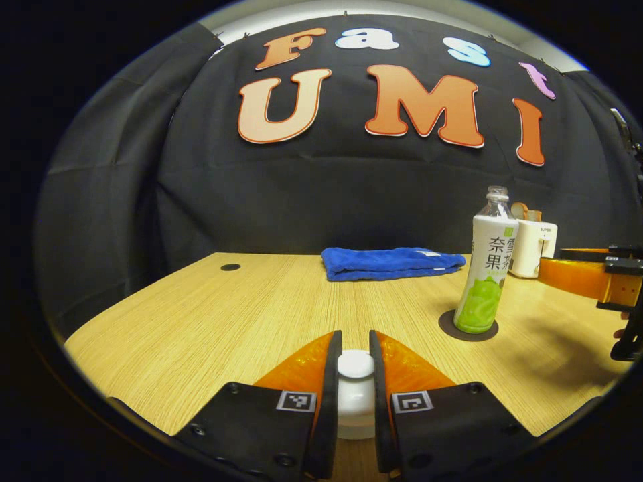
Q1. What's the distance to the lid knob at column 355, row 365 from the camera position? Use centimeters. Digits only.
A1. 10.3

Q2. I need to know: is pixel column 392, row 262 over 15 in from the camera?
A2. yep

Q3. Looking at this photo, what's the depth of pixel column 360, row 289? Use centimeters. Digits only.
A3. 45.4

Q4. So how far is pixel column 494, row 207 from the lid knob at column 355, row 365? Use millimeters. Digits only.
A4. 252

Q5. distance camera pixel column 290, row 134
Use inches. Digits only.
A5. 23.1

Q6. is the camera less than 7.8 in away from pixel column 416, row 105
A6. nope

